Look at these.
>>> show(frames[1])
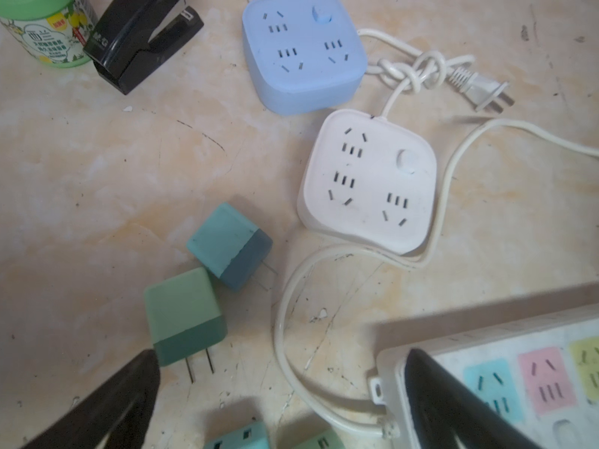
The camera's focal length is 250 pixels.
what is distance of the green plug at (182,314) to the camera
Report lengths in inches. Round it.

Approximately 6 inches.

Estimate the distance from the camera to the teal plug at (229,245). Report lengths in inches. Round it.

Approximately 6 inches.

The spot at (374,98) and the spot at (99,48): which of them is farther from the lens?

The spot at (374,98).

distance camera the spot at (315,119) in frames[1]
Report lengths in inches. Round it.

Approximately 9 inches.

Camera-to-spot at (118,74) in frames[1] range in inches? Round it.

Approximately 7 inches.

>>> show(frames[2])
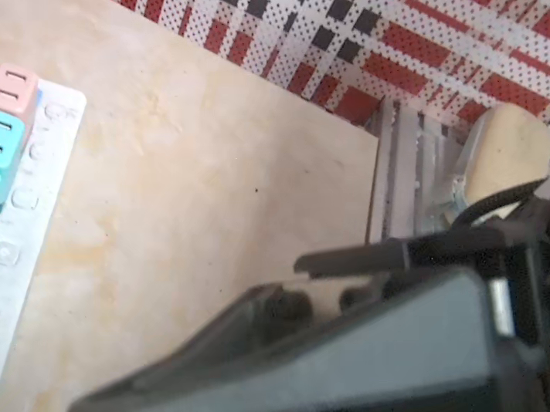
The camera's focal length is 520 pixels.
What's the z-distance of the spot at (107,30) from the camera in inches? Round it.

Approximately 20 inches.

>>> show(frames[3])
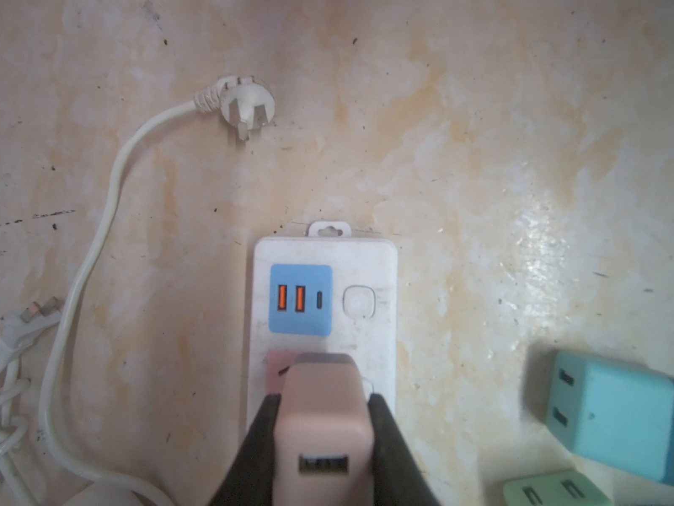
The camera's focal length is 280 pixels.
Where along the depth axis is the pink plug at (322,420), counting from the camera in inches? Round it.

Approximately 3 inches.

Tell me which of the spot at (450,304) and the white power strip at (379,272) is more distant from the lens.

The spot at (450,304).

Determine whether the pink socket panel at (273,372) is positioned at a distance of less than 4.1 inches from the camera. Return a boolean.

False

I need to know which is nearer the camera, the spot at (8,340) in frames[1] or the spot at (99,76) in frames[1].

The spot at (8,340) in frames[1].

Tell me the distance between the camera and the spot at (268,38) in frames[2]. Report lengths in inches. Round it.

Approximately 24 inches.

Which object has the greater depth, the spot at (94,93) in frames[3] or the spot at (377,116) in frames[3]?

The spot at (94,93) in frames[3].

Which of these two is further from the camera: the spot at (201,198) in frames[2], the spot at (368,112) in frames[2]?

The spot at (368,112) in frames[2].

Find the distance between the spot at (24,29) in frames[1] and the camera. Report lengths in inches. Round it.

Approximately 7 inches.

